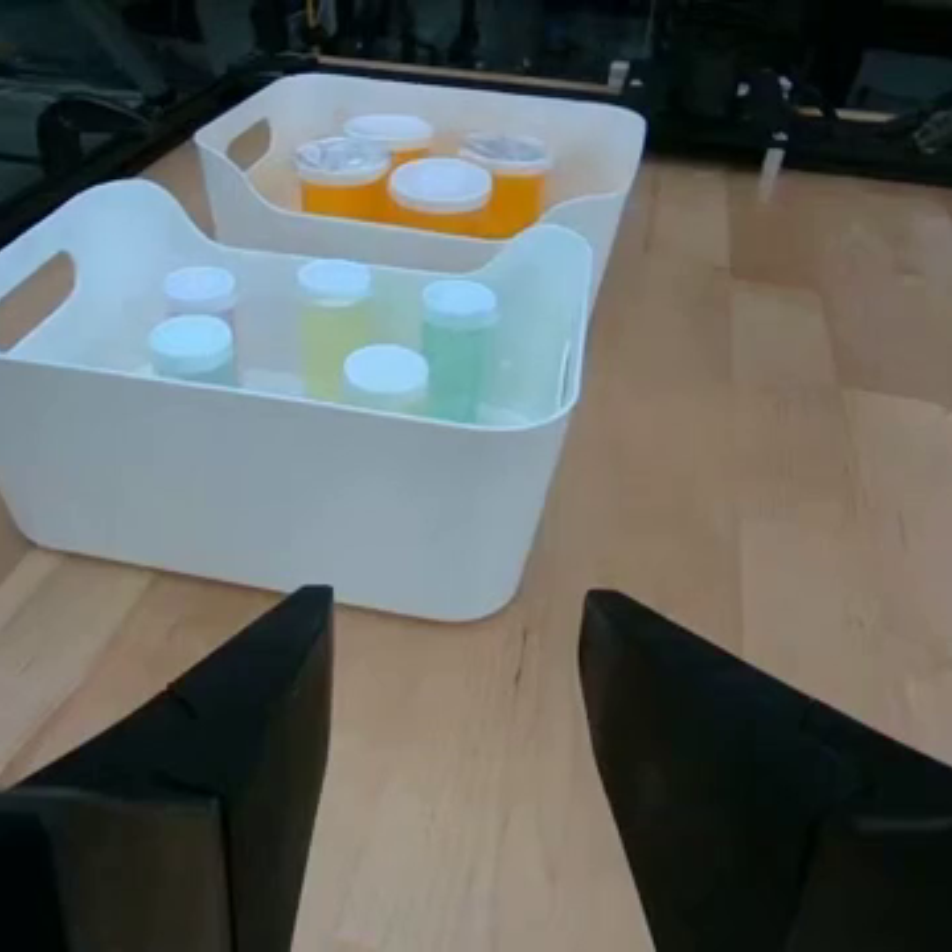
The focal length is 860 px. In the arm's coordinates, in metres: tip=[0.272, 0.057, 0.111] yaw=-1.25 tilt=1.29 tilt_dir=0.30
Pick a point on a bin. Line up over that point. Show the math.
Bin: at (429, 99)
Where the gripper would land: below the picture
Offset right in the picture ≈ 0.016 m
Offset up in the picture ≈ 0.418 m
Picture right, in the arm's axes = (cos(yaw), sin(yaw)) = (cos(-1.25), sin(-1.25)) = (0.315, -0.949)
Picture up, in the arm's axes = (-sin(yaw), cos(yaw)) = (0.949, 0.315)
Move = offset right · picture right + offset up · picture up = 0.016 · (0.315, -0.949) + 0.418 · (0.949, 0.315) = (0.402, 0.116) m
Goal = tip + move = (0.272, 0.057) + (0.402, 0.116) = (0.674, 0.173) m
Length of the move = √(0.402² + 0.116²) = 0.418 m
Already lined up (within 0.02 m)? 0.418 ≥ 0.02, so no
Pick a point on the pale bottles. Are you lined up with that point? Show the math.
Pale bottles: at (337, 323)
Where the gripper would land: below the picture
Offset right in the picture ≈ -0.025 m
Offset up in the picture ≈ 0.215 m
Picture right, in the arm's axes = (cos(yaw), sin(yaw)) = (cos(-1.25), sin(-1.25)) = (0.315, -0.949)
Picture up, in the arm's axes = (-sin(yaw), cos(yaw)) = (0.949, 0.315)
Move = offset right · picture right + offset up · picture up = -0.025 · (0.315, -0.949) + 0.215 · (0.949, 0.315) = (0.196, 0.091) m
Goal = tip + move = (0.272, 0.057) + (0.196, 0.091) = (0.468, 0.148) m
Length of the move = √(0.196² + 0.091²) = 0.216 m
Lined up (within 0.02 m)? 0.216 ≥ 0.02, so no
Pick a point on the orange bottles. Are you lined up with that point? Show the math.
Orange bottles: at (437, 189)
Where the gripper would land: below the picture
Offset right in the picture ≈ 0.016 m
Offset up in the picture ≈ 0.304 m
Picture right, in the arm's axes = (cos(yaw), sin(yaw)) = (cos(-1.25), sin(-1.25)) = (0.315, -0.949)
Picture up, in the arm's axes = (-sin(yaw), cos(yaw)) = (0.949, 0.315)
Move = offset right · picture right + offset up · picture up = 0.016 · (0.315, -0.949) + 0.304 · (0.949, 0.315) = (0.294, 0.081) m
Goal = tip + move = (0.272, 0.057) + (0.294, 0.081) = (0.566, 0.138) m
Length of the move = √(0.294² + 0.081²) = 0.305 m
Lined up (within 0.02 m)? 0.305 ≥ 0.02, so no
